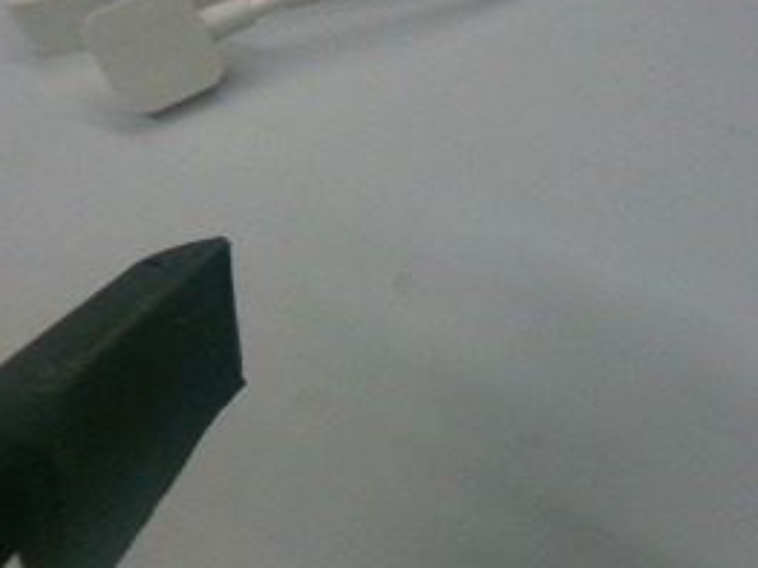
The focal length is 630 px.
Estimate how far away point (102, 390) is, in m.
0.06
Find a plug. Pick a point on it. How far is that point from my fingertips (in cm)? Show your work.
Where the fingertips would meet: at (518, 257), depth ≈ 11.2 cm
Plug: at (148, 38), depth ≈ 20.8 cm
Ahead = object depth − fingertip depth = 20.8 − 11.2 = 9.6 cm
Right of the fingertips ≈ -11.6 cm
Down from the fingertips ≈ -6.7 cm
Straight-line distance = √(ahead² + right² + down²) = √(9.6² + (-11.6)² + (-6.7)²) = 16.5 cm
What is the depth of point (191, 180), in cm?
21.1
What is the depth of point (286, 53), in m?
0.25
